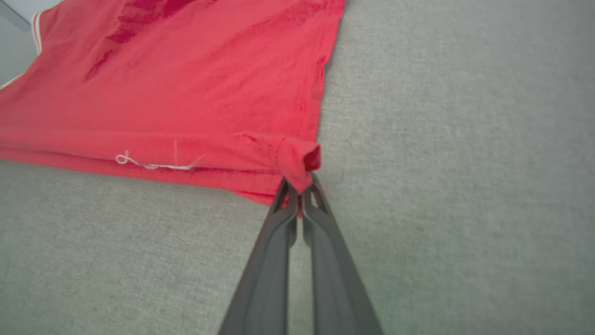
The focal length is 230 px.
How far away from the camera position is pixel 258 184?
0.469 feet

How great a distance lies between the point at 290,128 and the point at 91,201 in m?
0.156

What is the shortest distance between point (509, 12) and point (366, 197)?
0.235m

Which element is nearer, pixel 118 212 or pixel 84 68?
pixel 118 212

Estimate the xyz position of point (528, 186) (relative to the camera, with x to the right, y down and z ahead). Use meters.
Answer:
(0.134, 0.012, 0.126)

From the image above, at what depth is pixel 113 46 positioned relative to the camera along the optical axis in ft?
0.789

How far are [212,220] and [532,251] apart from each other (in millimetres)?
179

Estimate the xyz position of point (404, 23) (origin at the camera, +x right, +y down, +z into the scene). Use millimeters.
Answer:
(100, -131, 207)

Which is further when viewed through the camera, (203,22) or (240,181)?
(203,22)

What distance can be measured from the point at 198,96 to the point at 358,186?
15.1 centimetres

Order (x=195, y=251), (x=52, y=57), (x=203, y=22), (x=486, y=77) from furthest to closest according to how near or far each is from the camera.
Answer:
1. (x=52, y=57)
2. (x=203, y=22)
3. (x=486, y=77)
4. (x=195, y=251)

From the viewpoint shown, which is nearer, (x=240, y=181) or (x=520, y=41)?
(x=240, y=181)

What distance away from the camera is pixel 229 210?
0.143 m

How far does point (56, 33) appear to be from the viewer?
273 millimetres

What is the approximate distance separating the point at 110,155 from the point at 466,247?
0.237 metres

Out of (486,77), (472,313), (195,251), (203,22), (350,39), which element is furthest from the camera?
(203,22)

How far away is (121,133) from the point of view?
16.9 centimetres

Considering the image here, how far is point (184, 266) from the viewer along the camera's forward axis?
0.133 m

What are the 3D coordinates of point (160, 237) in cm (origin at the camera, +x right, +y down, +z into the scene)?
(-8.6, 4.6, 14.3)

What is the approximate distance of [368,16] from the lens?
8.71 inches

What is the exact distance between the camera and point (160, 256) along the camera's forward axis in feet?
0.453

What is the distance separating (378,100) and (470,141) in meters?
0.065

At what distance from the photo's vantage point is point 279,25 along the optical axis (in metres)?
0.216
